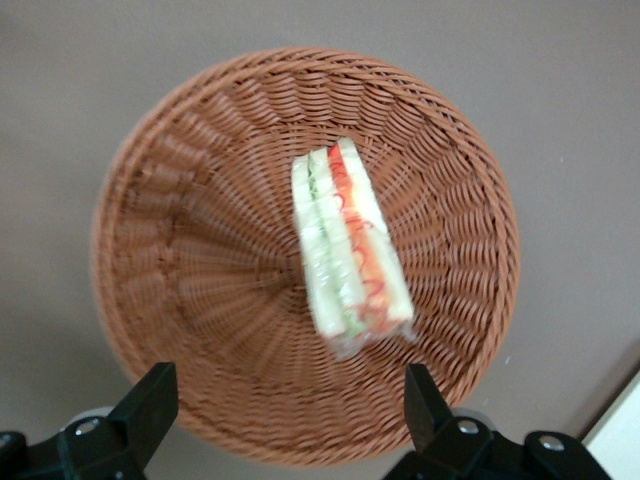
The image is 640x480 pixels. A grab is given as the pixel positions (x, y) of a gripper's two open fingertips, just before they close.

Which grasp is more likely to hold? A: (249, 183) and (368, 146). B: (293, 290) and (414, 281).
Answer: B

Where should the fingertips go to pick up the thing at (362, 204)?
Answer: [[279, 299], [423, 241]]

